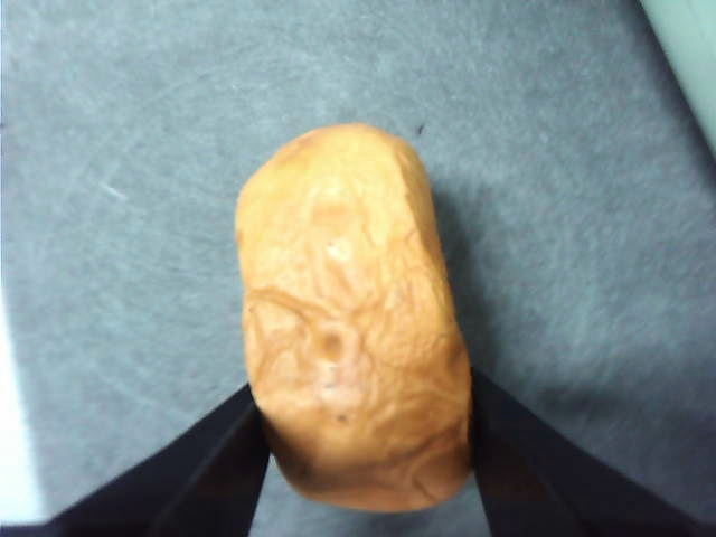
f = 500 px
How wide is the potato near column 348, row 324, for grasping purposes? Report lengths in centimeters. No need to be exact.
4 cm.
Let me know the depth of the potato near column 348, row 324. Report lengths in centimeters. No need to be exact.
9 cm.
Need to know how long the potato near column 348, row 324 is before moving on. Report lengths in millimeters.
81 mm.
